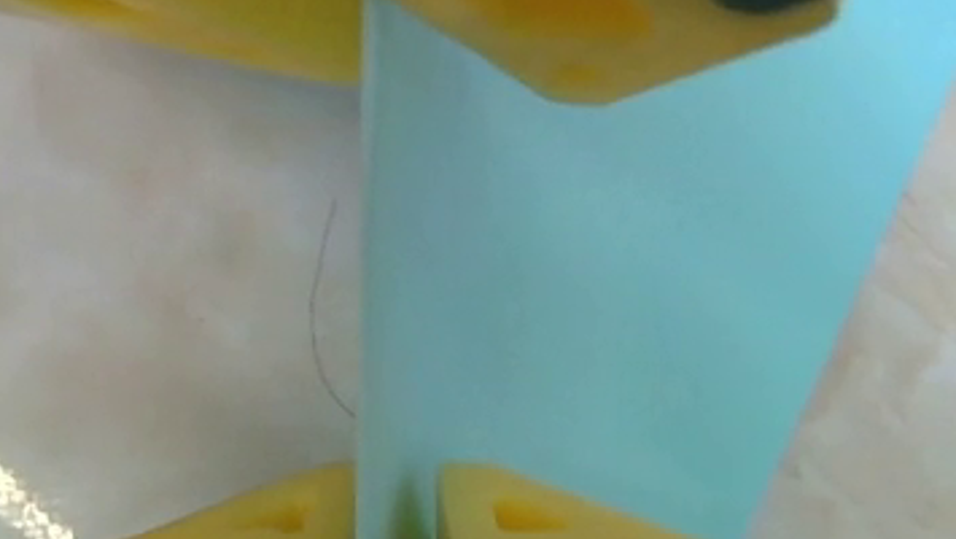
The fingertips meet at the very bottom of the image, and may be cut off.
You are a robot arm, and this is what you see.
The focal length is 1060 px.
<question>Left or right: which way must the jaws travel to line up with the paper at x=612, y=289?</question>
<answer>Right.</answer>
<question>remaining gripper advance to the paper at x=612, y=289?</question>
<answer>Approx. 5.2 cm.</answer>
